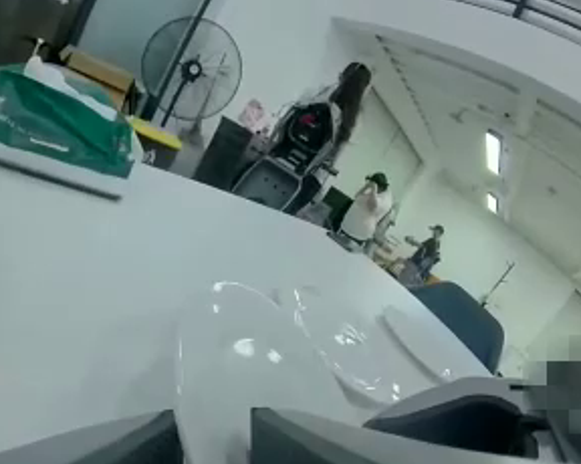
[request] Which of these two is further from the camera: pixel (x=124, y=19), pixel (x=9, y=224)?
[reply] pixel (x=124, y=19)
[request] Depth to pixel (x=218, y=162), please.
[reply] approx. 251 centimeters
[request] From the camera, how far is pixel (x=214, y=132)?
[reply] approx. 260 centimeters
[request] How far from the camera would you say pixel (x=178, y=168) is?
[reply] approx. 262 centimeters
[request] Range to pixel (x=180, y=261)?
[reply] approx. 24 centimeters
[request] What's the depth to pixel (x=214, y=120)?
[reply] approx. 267 centimeters
